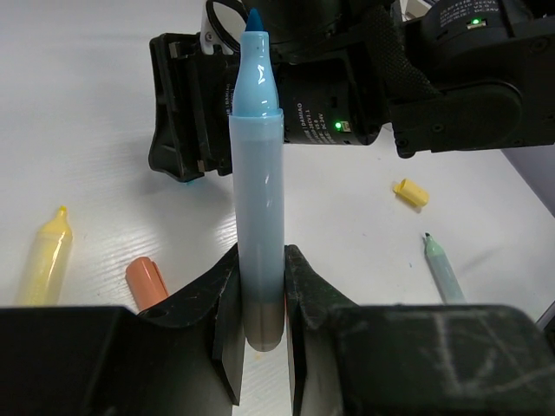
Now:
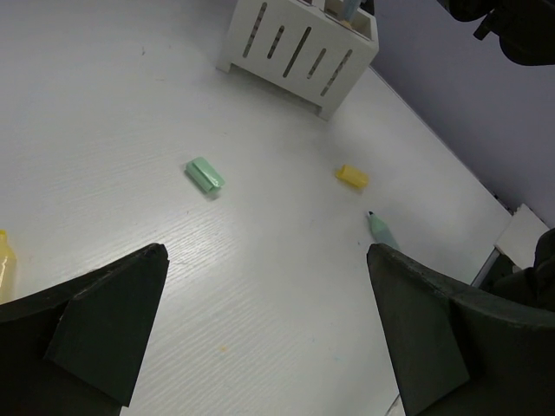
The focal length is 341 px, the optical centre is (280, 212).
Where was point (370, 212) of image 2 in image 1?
[427, 234]
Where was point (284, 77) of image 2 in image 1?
hidden
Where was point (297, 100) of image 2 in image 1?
hidden
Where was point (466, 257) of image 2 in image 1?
[528, 297]
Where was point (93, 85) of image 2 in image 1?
hidden
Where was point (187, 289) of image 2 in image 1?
hidden
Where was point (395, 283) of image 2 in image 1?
on the gripper
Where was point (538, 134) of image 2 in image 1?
out of view
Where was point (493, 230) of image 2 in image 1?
out of view
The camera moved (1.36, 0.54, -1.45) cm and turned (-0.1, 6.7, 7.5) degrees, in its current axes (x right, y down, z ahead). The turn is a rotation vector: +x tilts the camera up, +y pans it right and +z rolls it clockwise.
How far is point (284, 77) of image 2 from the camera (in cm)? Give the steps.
In image 1: hidden, so can't triangulate
Depth by eye ≈ 48.5 cm
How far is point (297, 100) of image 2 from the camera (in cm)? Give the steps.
In image 1: hidden, so can't triangulate
Depth by eye ≈ 52.7 cm
